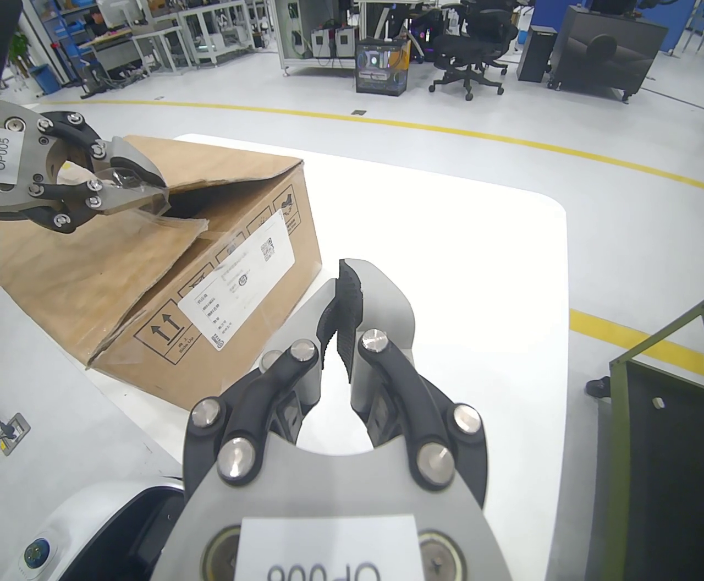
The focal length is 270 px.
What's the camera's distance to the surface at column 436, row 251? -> Its depth is about 39.9 cm.
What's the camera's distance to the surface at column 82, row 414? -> Its depth is about 85.6 cm.
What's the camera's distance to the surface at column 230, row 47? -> Its depth is about 382.6 cm.
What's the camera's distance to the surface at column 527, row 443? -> Its depth is about 24.1 cm.
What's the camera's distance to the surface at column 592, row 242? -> Its depth is about 119.2 cm.
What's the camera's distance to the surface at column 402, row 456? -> Its depth is about 6.2 cm.
